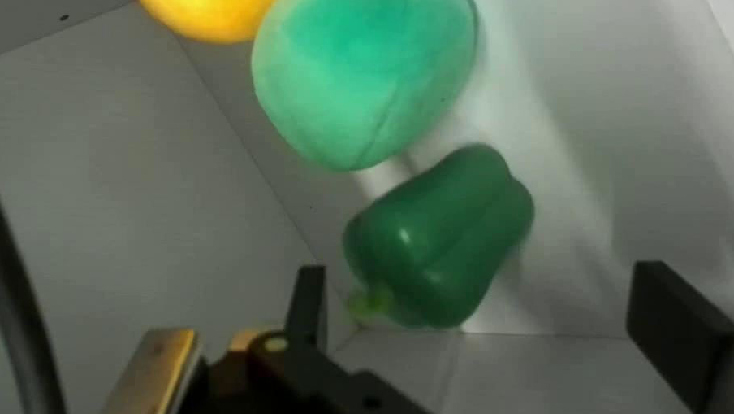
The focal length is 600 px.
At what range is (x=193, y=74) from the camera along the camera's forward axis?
36.4 centimetres

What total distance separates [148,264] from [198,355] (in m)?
0.249

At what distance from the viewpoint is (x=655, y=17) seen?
0.143 meters

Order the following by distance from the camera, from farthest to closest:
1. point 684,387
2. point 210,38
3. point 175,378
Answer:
point 210,38 → point 684,387 → point 175,378

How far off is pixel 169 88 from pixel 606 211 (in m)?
0.268

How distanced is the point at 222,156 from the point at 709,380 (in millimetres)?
299

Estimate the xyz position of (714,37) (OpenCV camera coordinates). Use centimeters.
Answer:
(7.9, -3.9, 13.6)

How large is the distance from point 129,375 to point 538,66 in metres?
0.135

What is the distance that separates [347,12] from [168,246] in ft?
0.771

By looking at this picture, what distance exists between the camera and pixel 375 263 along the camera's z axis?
0.605 ft

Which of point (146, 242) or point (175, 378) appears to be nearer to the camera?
point (175, 378)

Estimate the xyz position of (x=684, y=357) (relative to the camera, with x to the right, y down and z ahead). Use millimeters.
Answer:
(73, 34, 134)

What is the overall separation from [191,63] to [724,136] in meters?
0.300

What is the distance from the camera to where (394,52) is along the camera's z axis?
15.8 centimetres

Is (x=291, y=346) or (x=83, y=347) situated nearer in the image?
(x=291, y=346)

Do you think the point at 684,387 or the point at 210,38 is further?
the point at 210,38

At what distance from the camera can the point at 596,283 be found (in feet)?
0.660

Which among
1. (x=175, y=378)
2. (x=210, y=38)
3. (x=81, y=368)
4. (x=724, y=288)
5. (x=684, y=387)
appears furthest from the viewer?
(x=81, y=368)

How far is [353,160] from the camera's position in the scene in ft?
0.570

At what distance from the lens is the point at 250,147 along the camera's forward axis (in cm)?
37.0

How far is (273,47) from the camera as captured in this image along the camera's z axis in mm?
164

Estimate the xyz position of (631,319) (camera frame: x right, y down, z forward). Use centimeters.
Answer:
(7.3, 3.1, 16.3)

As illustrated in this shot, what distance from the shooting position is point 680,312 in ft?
0.445
